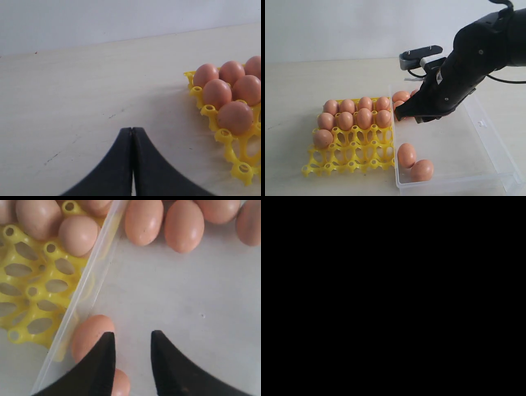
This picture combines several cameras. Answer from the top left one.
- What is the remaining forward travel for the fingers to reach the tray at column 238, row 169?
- 8 cm.
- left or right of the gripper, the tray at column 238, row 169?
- Right.
